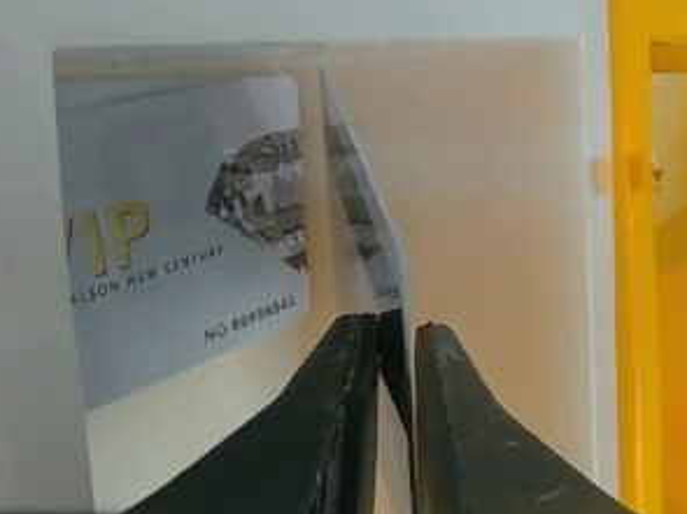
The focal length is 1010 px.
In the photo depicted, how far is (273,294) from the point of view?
8.54 inches

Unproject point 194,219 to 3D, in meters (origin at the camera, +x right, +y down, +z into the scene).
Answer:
(-0.029, -0.007, 0.199)

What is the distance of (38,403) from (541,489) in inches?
2.12

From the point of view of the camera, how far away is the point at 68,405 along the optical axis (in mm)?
110

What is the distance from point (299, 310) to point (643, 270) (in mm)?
76

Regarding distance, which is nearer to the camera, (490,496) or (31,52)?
(490,496)

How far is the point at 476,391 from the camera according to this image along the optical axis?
112 mm

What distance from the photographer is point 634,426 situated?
0.190 metres

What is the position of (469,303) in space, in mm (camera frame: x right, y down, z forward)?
(25, 9, 197)

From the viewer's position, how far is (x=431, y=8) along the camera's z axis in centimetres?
14.7

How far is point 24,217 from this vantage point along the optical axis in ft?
0.343

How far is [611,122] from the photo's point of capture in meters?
0.179

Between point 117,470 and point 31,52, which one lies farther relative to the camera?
point 117,470

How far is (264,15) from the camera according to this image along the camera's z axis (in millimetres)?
125

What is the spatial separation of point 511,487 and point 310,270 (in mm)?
141

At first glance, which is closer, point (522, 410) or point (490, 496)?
point (490, 496)

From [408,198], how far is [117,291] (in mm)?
59
